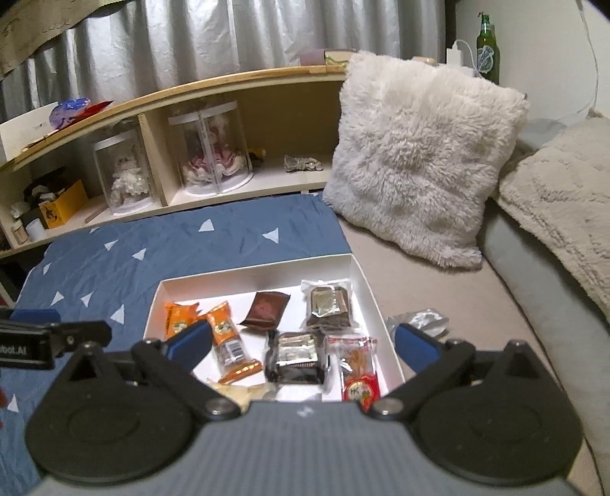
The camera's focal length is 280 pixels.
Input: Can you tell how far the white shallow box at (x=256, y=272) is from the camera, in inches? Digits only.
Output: 17
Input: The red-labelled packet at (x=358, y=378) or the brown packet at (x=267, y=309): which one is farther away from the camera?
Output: brown packet
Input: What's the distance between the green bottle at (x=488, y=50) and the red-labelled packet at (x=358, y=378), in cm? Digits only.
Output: 98
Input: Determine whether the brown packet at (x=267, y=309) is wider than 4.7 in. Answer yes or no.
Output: no
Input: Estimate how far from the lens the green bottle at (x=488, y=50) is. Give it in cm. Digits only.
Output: 56
